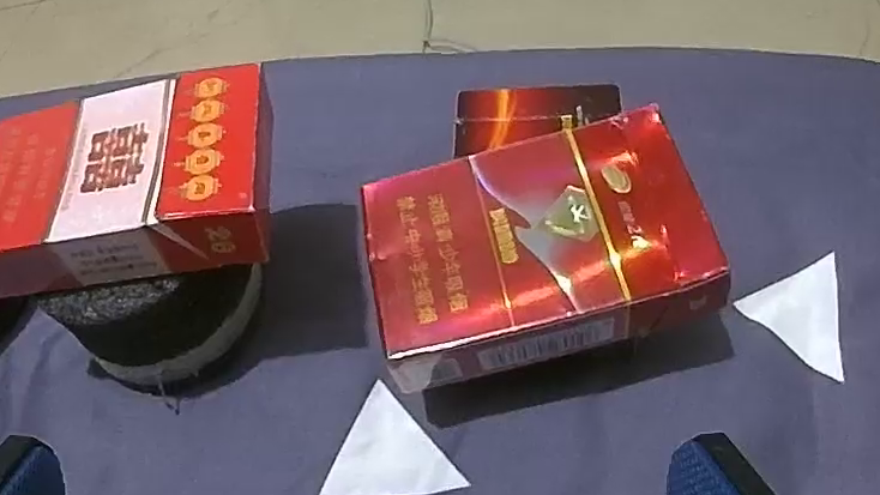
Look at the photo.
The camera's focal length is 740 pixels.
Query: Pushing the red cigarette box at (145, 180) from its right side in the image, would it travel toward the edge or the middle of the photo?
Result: The edge
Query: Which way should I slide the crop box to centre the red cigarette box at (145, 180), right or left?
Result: Left
